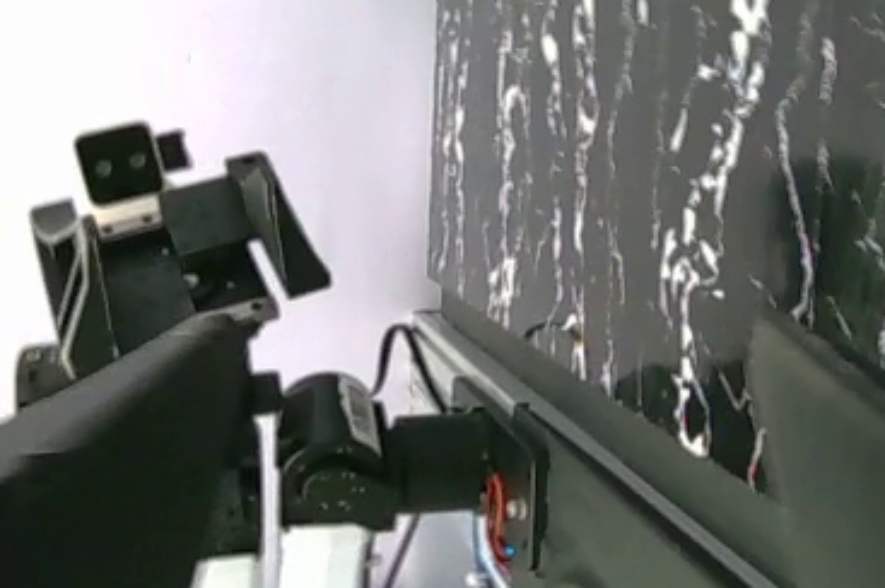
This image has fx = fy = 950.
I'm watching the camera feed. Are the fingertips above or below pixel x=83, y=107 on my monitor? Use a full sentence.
The fingertips appear below pixel x=83, y=107 in the photo.
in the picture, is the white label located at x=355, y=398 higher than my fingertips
No.
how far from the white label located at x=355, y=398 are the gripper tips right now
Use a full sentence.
Measured at the fingertips, my distance to the white label located at x=355, y=398 is 17.7 in.
